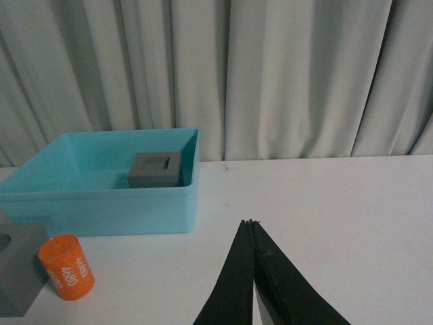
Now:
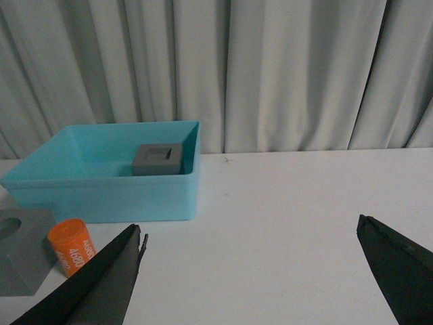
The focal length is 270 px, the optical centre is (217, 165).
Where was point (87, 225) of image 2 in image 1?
[81, 241]
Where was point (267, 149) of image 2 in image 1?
[268, 157]
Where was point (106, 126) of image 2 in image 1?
[103, 134]
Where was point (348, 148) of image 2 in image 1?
[350, 155]
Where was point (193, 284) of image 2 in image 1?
[192, 302]
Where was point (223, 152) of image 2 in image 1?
[223, 159]
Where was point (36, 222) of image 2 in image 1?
[27, 238]
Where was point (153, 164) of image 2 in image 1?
[151, 175]
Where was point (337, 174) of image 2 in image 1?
[340, 182]
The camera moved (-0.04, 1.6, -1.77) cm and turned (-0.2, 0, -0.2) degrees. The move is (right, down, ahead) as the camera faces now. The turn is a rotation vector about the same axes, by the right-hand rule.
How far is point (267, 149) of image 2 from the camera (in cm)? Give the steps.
In image 1: (268, 157)
Lens distortion: small
With the camera's turn undone = (268, 157) rotated by (0.2, 0, 0.2) degrees = (268, 156)
Shift in y = 156 - 149 = 7 px, too small to triangulate
Estimated depth: about 70.8 cm
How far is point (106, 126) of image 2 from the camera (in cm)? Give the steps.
In image 1: (103, 134)
Lens distortion: small
With the camera's turn undone = (103, 134) rotated by (0.2, 0, 0.2) degrees = (103, 133)
Shift in y = 133 - 126 = 7 px, too small to triangulate
Estimated depth: about 62.8 cm
